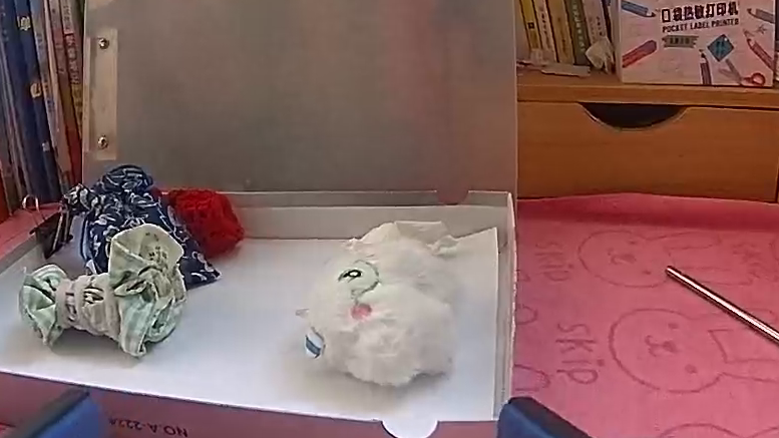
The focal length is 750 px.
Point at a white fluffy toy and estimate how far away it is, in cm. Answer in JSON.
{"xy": [378, 316], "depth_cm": 33.4}
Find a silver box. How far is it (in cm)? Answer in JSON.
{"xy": [328, 76], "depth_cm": 50.2}
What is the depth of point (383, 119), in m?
0.493
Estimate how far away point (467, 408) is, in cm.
31.7
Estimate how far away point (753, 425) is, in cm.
28.2
